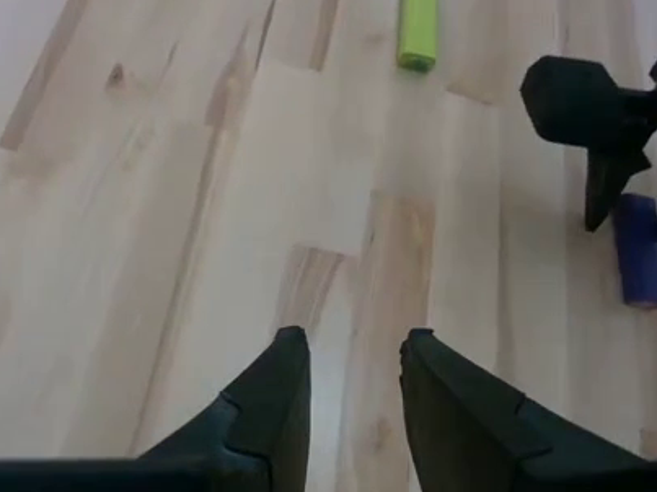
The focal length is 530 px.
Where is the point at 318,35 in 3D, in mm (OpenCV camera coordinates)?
(-7, -149, 376)

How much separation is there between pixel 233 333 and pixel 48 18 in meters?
0.239

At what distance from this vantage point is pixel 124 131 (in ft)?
1.037

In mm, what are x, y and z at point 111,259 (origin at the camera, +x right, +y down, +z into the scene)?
(-119, 8, 285)

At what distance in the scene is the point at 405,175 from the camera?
1.134ft

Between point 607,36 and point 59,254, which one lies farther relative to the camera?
point 607,36

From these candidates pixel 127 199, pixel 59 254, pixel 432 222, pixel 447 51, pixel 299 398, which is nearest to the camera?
pixel 299 398

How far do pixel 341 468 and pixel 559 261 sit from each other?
0.192m

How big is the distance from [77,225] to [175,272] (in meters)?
0.061

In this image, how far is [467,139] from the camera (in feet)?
1.205

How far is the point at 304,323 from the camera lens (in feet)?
0.964

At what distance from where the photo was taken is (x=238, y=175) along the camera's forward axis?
321 millimetres

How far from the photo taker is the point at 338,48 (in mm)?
375

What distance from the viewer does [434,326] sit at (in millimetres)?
309

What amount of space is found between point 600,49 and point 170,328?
0.393 m

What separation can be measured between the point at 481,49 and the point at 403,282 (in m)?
0.204

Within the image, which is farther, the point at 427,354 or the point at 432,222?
the point at 432,222

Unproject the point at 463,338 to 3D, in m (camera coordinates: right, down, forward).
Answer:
(0.079, 0.054, 0.310)

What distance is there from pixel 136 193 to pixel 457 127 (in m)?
0.217

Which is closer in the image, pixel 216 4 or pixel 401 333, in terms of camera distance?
pixel 401 333

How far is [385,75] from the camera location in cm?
37.5

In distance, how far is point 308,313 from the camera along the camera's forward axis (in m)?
0.297

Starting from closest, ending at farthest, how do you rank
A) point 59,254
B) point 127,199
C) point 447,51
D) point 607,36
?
point 59,254
point 127,199
point 447,51
point 607,36
